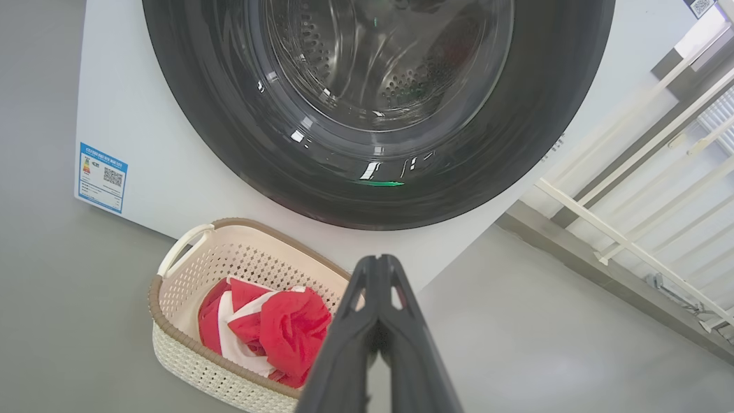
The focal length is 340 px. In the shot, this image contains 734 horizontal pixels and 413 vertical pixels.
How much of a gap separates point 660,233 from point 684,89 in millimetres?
759

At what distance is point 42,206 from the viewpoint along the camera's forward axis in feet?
1.682

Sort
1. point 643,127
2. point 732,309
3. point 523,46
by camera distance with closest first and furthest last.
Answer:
point 523,46 < point 643,127 < point 732,309

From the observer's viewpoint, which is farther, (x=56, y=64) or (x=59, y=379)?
(x=56, y=64)

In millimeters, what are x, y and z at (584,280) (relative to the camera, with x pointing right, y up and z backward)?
(1019, -350, -1564)

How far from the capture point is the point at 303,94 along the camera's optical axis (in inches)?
18.81

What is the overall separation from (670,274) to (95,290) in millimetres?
2464

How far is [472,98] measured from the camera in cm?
43.0

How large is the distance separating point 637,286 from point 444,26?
1973 millimetres

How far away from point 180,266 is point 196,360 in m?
0.116

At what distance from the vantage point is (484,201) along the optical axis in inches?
18.39

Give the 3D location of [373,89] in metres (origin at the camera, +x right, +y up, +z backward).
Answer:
(0.009, 0.160, -0.473)

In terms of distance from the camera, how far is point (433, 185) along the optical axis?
46.4cm

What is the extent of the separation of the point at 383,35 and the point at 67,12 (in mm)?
1004

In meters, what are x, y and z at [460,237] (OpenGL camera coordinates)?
(0.153, -0.051, -0.558)

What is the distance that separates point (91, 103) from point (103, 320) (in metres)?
0.285

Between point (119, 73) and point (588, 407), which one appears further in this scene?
point (588, 407)

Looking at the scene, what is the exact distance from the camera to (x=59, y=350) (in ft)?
1.301

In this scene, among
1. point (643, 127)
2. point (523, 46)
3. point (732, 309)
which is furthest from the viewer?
point (732, 309)

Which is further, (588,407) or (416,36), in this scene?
(588,407)

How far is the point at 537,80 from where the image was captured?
379 millimetres

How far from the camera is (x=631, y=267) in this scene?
5.993 feet

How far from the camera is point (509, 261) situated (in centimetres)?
125.3
